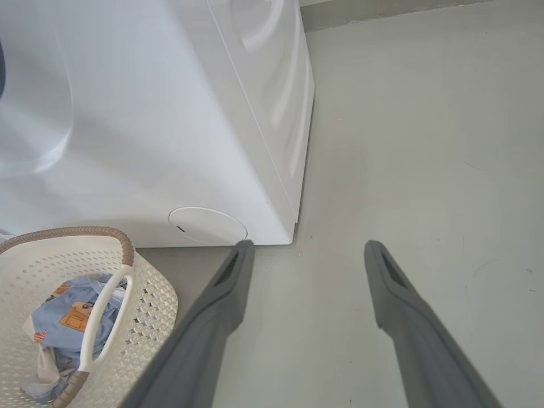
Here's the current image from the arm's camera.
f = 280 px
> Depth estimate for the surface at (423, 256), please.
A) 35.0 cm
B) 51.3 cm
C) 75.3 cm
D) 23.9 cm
A) 35.0 cm
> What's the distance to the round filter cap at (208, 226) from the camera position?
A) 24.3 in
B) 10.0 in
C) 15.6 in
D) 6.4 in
C) 15.6 in
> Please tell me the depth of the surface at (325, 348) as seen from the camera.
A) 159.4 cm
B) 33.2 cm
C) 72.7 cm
B) 33.2 cm
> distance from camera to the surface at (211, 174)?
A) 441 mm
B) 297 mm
B) 297 mm
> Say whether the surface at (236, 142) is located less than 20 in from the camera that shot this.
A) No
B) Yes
B) Yes
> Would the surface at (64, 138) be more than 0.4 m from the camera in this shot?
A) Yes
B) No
B) No
